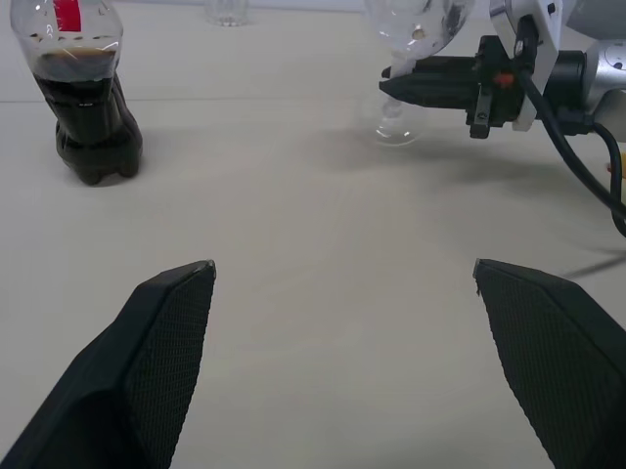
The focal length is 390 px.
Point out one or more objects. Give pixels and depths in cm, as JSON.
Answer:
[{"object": "dark drink", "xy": [89, 121], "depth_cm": 24.2}]

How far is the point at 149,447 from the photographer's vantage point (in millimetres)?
63

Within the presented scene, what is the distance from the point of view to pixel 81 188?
272 millimetres

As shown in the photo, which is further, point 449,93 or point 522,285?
point 449,93

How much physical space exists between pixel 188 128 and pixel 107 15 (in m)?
0.124

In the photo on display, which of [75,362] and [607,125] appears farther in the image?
[607,125]

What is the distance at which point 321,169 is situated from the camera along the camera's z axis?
320 millimetres

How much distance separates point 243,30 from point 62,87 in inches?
16.38

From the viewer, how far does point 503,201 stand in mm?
311

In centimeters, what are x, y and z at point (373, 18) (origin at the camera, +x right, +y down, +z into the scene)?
(4.3, -15.8, 27.3)

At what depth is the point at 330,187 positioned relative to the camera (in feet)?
0.996

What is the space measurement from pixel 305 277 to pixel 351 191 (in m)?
0.097

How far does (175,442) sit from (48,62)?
23.5cm

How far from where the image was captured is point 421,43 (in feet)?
0.901

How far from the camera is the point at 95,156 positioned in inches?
10.17

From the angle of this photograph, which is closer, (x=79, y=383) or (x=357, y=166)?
(x=79, y=383)

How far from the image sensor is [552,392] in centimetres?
7.0

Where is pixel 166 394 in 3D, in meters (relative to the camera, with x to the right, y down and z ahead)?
(-0.027, 0.028, 0.070)
